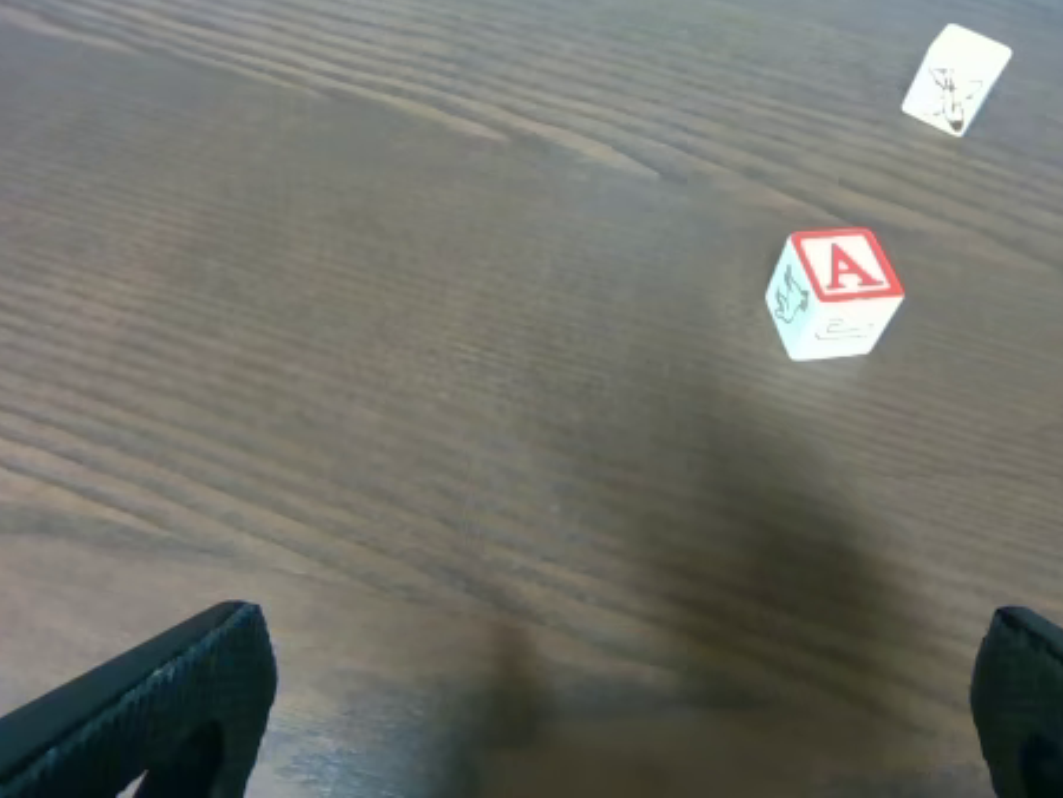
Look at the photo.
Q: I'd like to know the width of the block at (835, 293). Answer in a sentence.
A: Edge to edge, the block at (835, 293) spans 4.1 centimetres.
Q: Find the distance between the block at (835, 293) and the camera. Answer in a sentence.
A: From the lens, the block at (835, 293) is about 23.2 centimetres away.
